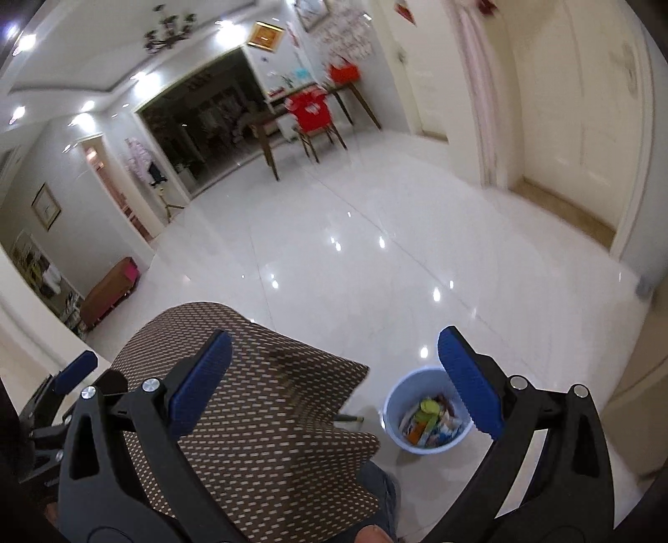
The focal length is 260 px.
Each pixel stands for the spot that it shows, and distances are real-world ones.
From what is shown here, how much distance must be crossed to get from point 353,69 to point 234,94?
3.048 metres

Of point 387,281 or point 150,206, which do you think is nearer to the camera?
point 387,281

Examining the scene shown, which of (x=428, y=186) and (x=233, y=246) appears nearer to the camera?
(x=428, y=186)

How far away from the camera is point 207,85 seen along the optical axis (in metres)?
3.898

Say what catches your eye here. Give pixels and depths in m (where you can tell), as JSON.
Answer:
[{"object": "low bench", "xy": [108, 293]}, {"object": "light blue trash bin", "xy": [426, 417], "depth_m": 0.681}]

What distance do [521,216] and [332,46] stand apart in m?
3.137

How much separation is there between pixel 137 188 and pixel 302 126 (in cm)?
301.1

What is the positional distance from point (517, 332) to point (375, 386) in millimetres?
615

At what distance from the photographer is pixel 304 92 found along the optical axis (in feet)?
7.653

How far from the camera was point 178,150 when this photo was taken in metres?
4.384

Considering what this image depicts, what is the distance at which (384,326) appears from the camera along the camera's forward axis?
1100 millimetres

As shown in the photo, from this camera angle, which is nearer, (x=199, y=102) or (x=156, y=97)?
(x=156, y=97)

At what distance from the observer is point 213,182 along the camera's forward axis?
4.356 metres

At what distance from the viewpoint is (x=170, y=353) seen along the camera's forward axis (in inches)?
14.42

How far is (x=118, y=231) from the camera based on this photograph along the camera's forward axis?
248.3 centimetres

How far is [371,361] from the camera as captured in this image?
3.298ft

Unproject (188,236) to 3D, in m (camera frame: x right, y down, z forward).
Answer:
(-1.835, -0.295, 2.893)

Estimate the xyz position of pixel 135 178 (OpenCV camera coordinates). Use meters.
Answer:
(-3.396, -1.392, 3.300)
